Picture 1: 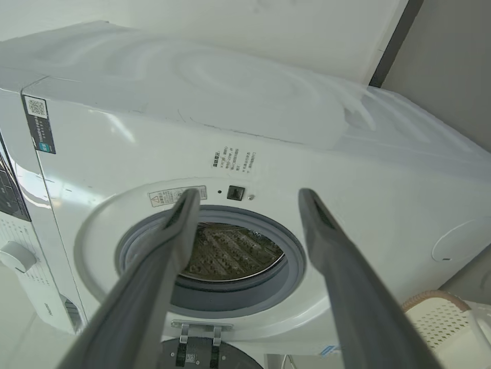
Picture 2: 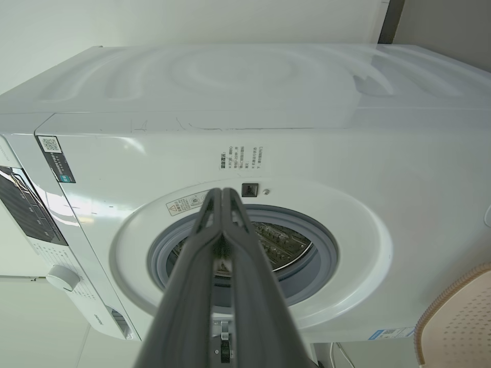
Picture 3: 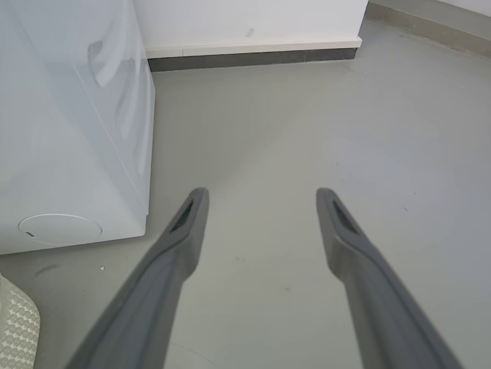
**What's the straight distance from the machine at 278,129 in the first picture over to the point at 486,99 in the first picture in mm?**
484 millimeters.

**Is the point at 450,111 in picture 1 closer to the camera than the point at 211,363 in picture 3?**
No.

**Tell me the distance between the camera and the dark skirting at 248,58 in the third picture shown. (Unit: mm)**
871 millimeters.

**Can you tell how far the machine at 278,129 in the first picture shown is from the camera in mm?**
318 millimeters.

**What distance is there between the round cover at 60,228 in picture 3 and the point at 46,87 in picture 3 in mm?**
271 millimeters.

